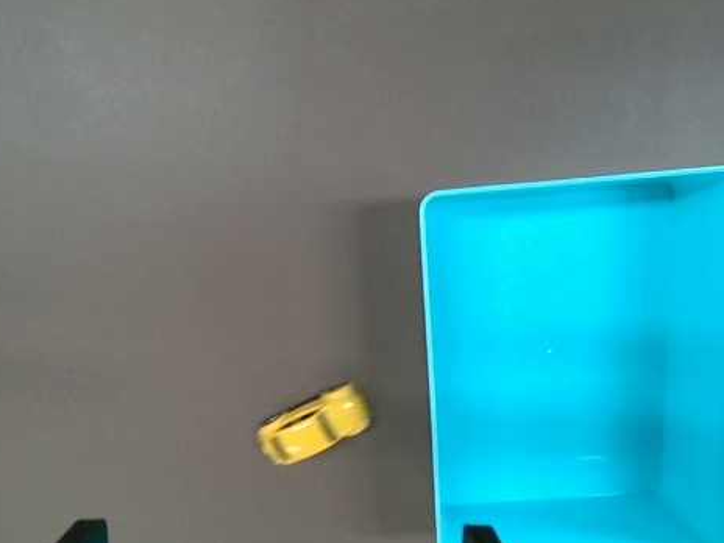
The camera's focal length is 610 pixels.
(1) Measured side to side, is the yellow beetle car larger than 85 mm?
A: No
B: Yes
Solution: A
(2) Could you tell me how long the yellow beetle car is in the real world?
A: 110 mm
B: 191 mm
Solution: A
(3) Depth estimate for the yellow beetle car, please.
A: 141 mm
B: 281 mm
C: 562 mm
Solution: C
